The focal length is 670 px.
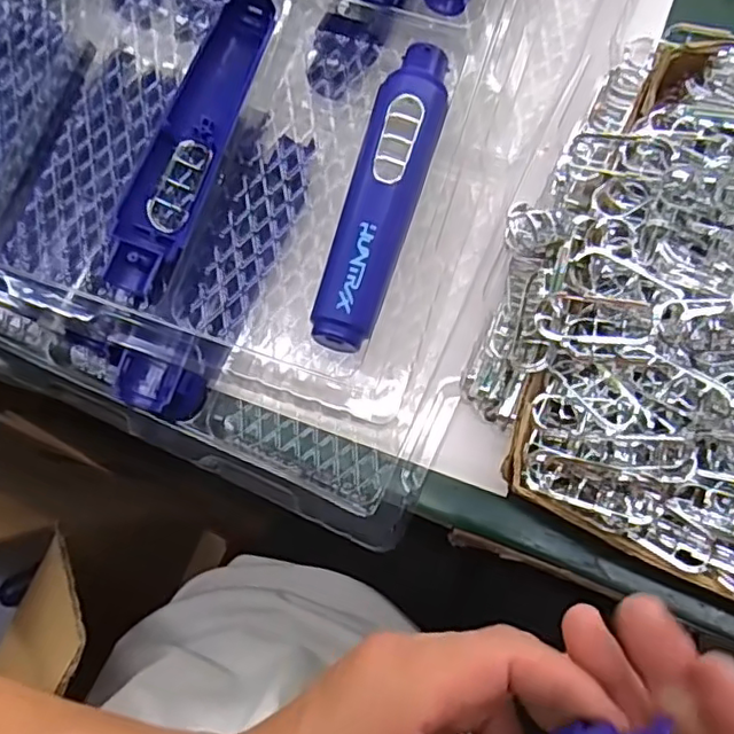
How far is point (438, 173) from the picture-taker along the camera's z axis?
37.0 cm

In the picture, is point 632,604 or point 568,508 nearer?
point 632,604

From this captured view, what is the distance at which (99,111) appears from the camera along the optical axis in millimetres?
372

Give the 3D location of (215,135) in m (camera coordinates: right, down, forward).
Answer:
(-0.083, -0.126, 0.365)

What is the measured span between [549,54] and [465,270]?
13.7 centimetres

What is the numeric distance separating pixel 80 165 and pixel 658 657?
0.357 metres

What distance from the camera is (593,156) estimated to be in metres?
0.340

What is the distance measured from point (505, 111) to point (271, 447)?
0.229 metres

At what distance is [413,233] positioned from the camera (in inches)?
14.77

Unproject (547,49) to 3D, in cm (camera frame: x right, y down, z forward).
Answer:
(10.4, -18.2, 38.8)

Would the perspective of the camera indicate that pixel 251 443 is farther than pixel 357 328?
Yes

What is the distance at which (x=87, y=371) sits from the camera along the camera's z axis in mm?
388

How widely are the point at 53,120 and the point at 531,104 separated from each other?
0.875 feet

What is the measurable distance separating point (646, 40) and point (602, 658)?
326 millimetres

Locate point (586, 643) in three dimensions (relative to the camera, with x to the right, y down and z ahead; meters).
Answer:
(0.079, 0.100, 0.242)

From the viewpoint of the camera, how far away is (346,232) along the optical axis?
34.0 centimetres

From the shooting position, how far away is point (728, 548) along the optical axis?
30.5 cm

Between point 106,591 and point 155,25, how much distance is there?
1.922 feet

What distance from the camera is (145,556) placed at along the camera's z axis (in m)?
0.762

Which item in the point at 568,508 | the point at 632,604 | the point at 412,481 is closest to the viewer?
the point at 632,604

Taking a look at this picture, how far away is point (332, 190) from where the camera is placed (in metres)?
0.365

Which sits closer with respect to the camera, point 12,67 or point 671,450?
point 671,450

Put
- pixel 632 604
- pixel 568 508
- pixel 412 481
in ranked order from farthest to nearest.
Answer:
pixel 412 481
pixel 568 508
pixel 632 604
